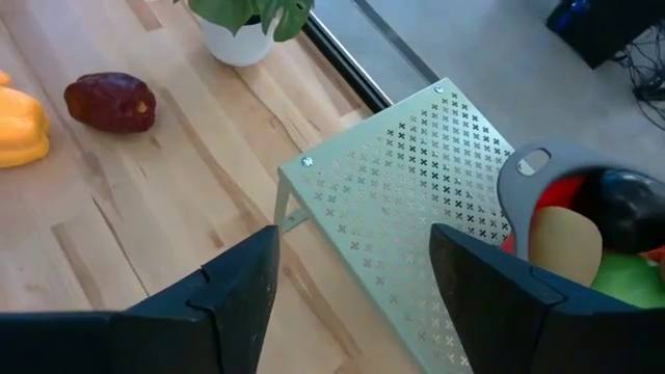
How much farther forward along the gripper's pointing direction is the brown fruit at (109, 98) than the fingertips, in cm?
26.3 cm

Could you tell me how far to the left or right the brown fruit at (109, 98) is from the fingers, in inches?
9.6 in left

